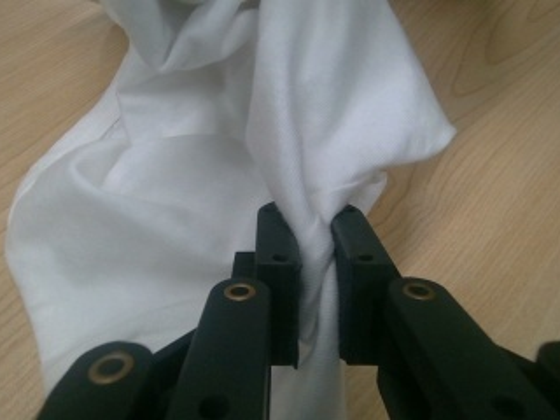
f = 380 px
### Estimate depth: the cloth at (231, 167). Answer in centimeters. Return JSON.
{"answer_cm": 13.9}

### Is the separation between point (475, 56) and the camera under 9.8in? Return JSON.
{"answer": true}

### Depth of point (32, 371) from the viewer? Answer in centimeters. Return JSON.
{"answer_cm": 11.7}

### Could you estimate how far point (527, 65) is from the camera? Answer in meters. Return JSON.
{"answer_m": 0.178}

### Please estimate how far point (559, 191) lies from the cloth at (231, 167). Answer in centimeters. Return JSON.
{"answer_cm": 12.4}

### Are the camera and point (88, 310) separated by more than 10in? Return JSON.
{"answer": false}

